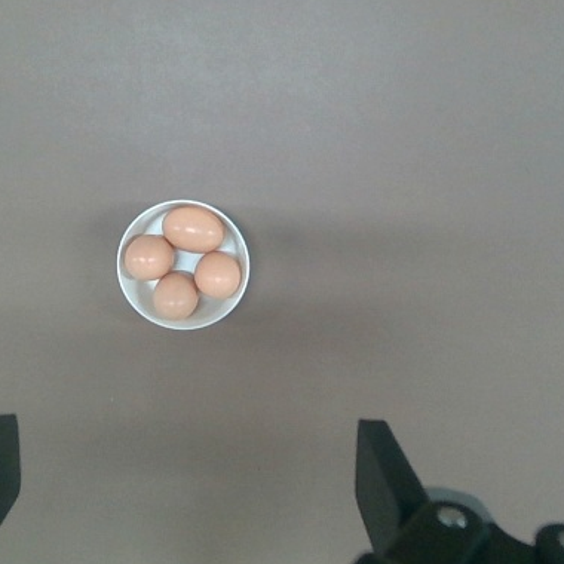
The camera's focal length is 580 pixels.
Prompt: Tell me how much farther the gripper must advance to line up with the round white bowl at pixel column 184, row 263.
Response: About 39.2 centimetres.

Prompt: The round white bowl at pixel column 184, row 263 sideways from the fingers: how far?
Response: 3.0 centimetres to the left.

